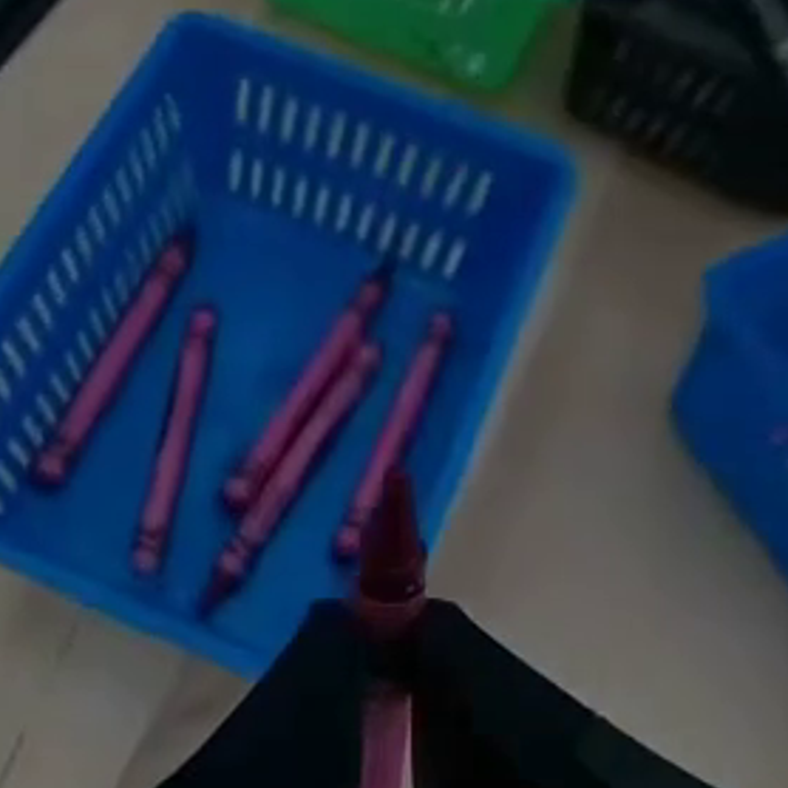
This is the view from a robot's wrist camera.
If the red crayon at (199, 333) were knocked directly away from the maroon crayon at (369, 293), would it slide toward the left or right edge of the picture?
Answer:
Left.
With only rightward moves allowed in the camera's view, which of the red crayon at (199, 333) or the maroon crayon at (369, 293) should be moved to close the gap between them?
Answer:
The red crayon.
